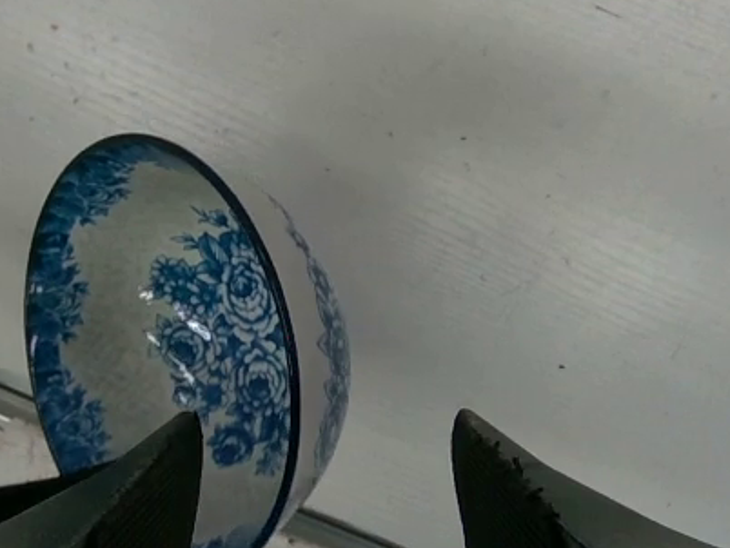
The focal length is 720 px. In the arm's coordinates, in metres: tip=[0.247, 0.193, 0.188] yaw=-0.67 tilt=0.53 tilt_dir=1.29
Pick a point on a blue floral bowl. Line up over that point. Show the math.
Blue floral bowl: pixel (160, 283)
Where the gripper would land: (419, 210)
Error right in the image ≈ -0.071 m
Error up in the image ≈ -0.002 m
Image right, in the arm's axes = (cos(yaw), sin(yaw)) = (cos(-0.67), sin(-0.67)) = (0.784, -0.621)
Image up, in the arm's axes = (-sin(yaw), cos(yaw)) = (0.621, 0.784)
Move = error right * image right + error up * image up = -0.071 * (0.784, -0.621) + (-0.002) * (0.621, 0.784) = (-0.057, 0.043) m
Target = tip + move = (0.247, 0.193) + (-0.057, 0.043) = (0.190, 0.236) m
Length of the move = sqrt((-0.057)^2 + 0.043^2) = 0.071 m
Lined up before moving (within 0.02 m)? 0.071 >= 0.02, so no
